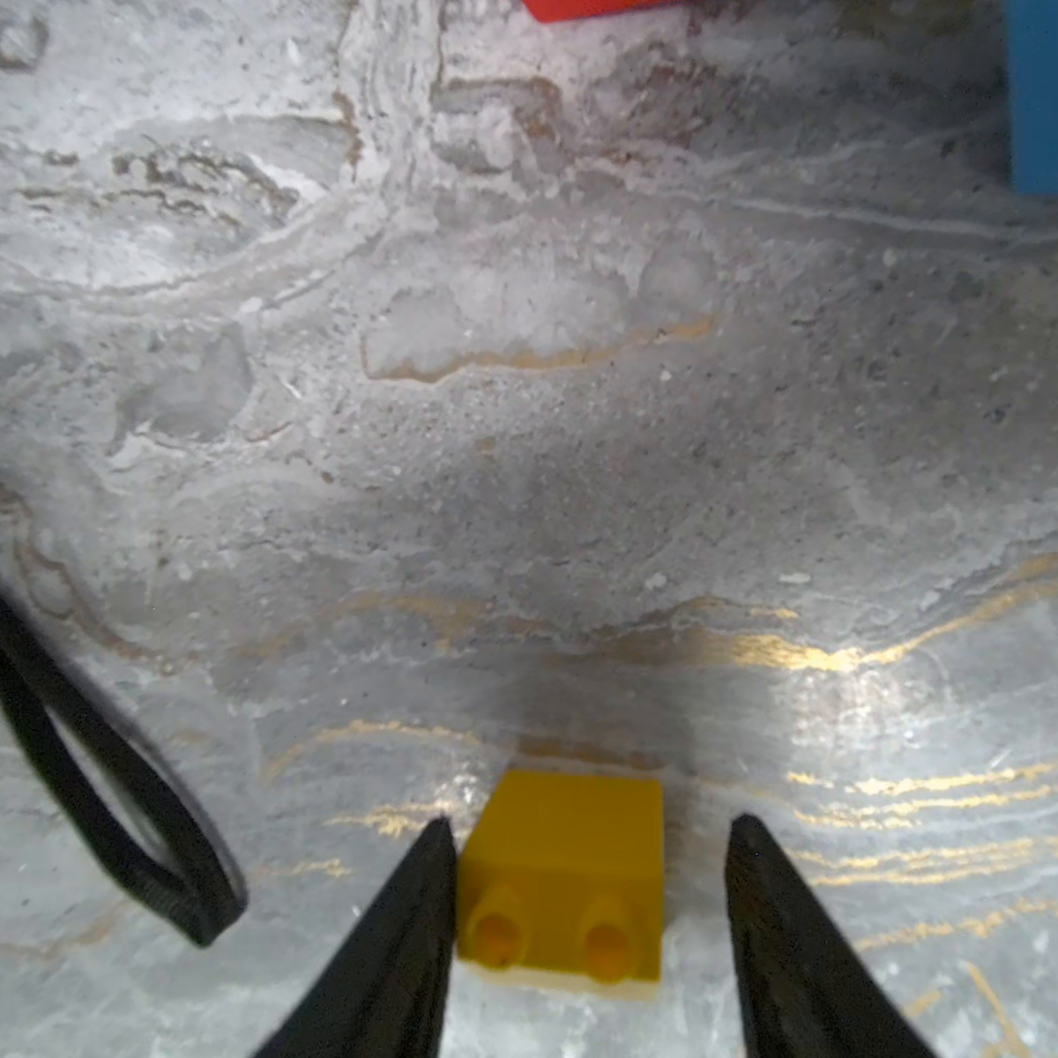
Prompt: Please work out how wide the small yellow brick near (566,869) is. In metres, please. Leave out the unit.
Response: 0.031

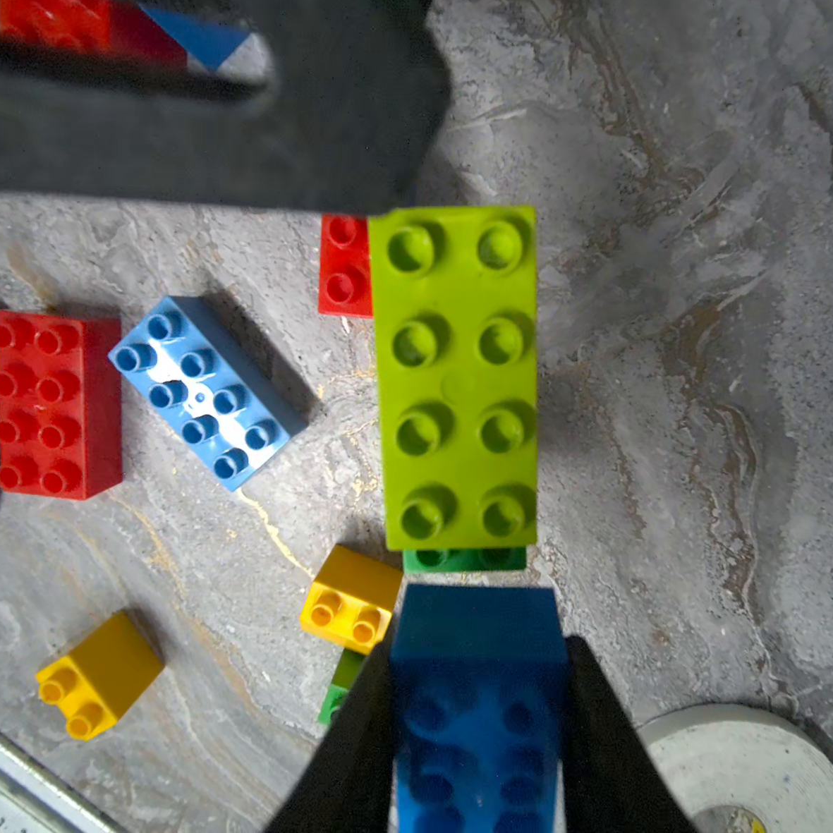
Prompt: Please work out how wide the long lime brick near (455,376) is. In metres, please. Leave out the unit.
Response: 0.032

